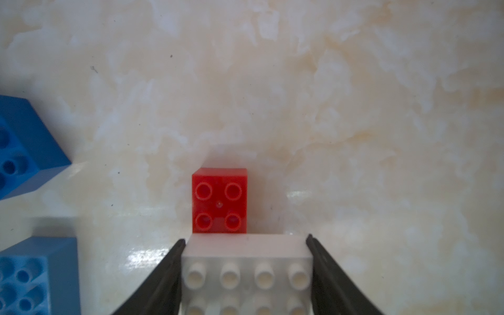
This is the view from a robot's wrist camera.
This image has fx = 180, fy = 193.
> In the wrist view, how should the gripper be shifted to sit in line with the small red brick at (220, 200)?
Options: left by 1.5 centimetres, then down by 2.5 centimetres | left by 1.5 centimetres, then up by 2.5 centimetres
left by 1.5 centimetres, then up by 2.5 centimetres
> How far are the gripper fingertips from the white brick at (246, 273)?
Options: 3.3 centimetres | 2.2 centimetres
2.2 centimetres
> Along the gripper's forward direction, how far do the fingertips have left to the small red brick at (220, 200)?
1.0 centimetres
